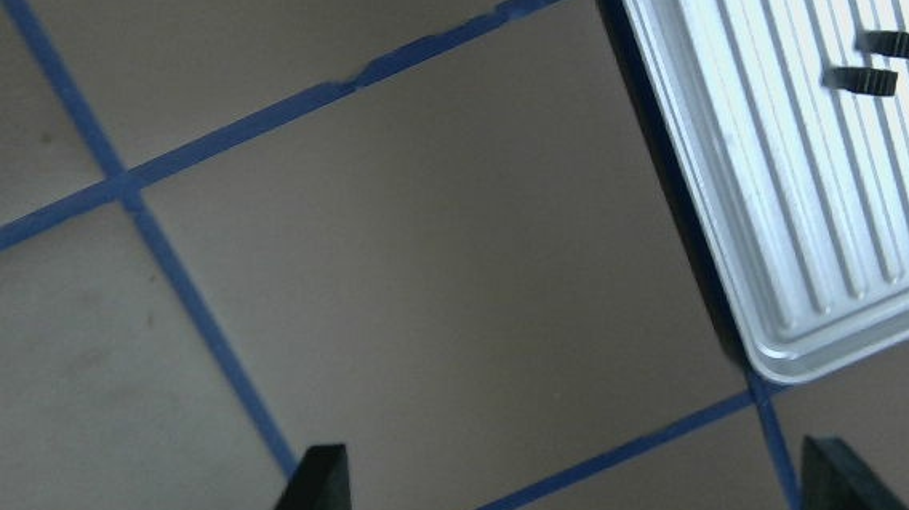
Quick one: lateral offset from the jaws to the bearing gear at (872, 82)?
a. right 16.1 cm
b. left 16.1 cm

a. right 16.1 cm

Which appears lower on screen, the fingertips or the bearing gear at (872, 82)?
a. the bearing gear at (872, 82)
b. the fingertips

b. the fingertips

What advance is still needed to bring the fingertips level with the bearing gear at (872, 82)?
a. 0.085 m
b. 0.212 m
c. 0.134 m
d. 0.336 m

b. 0.212 m

